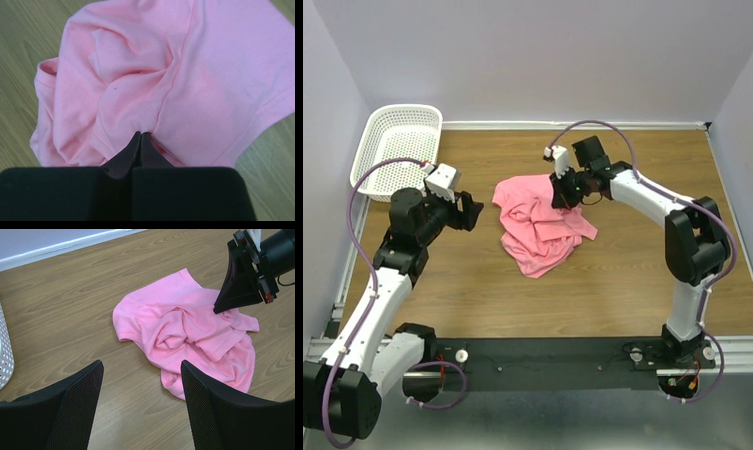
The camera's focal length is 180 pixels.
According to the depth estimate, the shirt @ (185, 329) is 35.8cm from the camera.
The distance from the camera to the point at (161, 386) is 35.1cm.
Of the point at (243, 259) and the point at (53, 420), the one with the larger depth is the point at (243, 259).
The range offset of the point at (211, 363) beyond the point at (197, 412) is 25.2cm.
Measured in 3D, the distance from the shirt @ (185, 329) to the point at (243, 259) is 15.4cm.
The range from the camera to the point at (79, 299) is 42.5cm.
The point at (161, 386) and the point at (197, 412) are 25.8cm apart.
